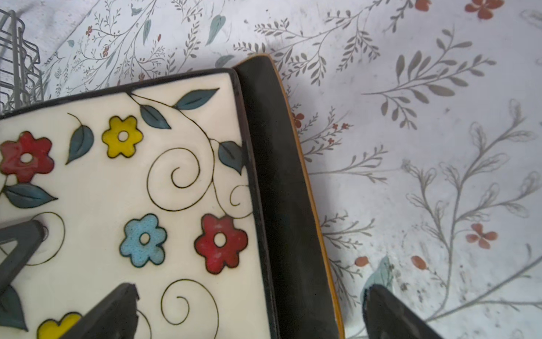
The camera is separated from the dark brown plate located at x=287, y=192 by 17.3 cm.
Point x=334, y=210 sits 17.7 cm from the camera.
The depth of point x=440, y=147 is 15.4 cm.
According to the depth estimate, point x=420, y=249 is 15.3 cm from the camera.
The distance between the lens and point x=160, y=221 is 17.3 cm.
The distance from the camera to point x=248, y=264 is 16.5 cm.
